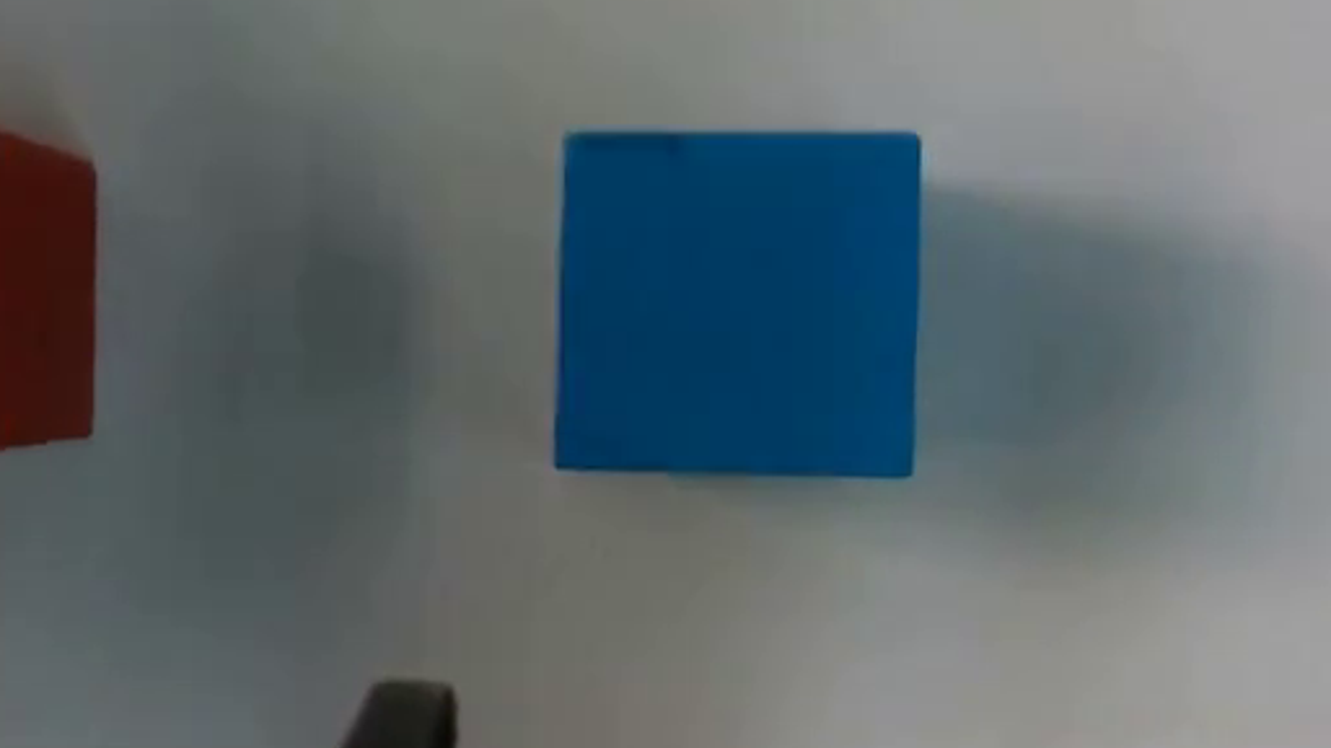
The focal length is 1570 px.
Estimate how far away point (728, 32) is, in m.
0.272
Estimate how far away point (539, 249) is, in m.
0.274
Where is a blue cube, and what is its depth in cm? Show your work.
Position in the image: (736, 298)
Endpoints: (560, 297), (918, 306)
Span in pixels = √((918 − 560)² + (306 − 297)²) = 358 px
Physical span ≈ 4.9 cm
Depth = focal length × physical span / span in pixels = 1570 × 4.9 / 358 = 21.5 cm
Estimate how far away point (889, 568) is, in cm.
26.9
